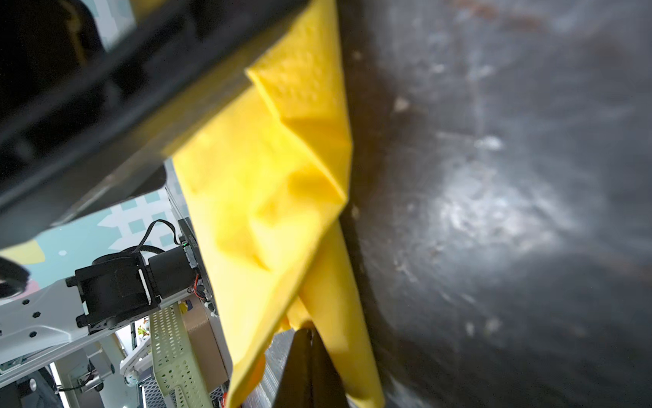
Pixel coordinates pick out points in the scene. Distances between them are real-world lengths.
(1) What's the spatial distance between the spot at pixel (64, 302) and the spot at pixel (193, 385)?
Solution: That's roughly 46.1 cm.
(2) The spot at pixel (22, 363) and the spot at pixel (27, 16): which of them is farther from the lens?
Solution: It's the spot at pixel (22, 363).
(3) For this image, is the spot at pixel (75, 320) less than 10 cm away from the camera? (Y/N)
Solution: N
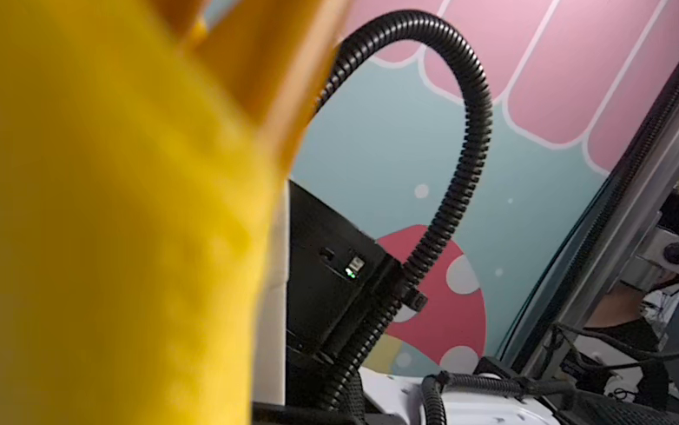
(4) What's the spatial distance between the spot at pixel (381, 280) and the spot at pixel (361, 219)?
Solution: That's roughly 47.3 cm.
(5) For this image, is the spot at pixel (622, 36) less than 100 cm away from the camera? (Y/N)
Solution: Y
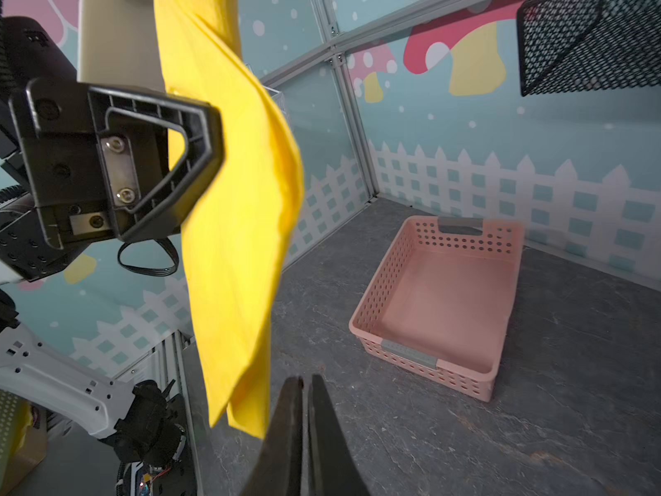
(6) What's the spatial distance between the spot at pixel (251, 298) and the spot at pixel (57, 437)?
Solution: That's roughly 91.3 cm.
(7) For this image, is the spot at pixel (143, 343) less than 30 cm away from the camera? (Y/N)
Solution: N
